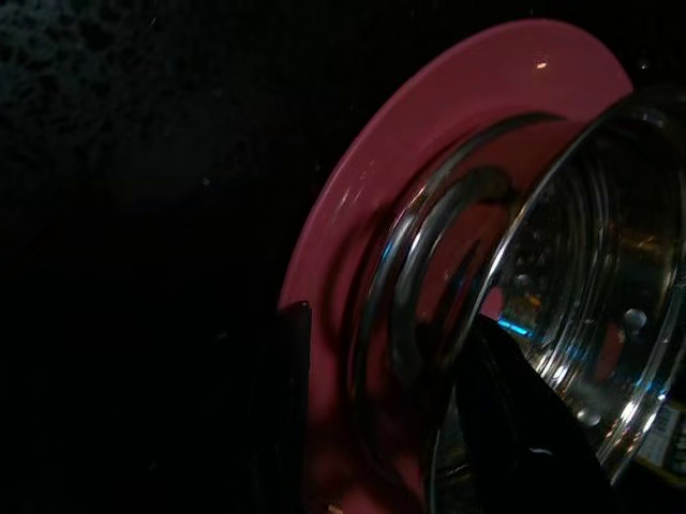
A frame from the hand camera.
1. Give me the range from the camera to the pink plate located at (354, 193).
About 0.120 m
2. What's the depth to the surface at (534, 451)?
About 0.068 m
3. How far from the camera would you say the surface at (530, 126) is?
About 0.133 m
4. Can you estimate how far the surface at (534, 451) is from the surface at (620, 376)?
About 0.144 m
5. hey which is further back, the surface at (373, 248) or the surface at (42, 171)
The surface at (373, 248)
6. Which is closest to the camera between the surface at (620, 376) and the surface at (491, 366)?
The surface at (491, 366)
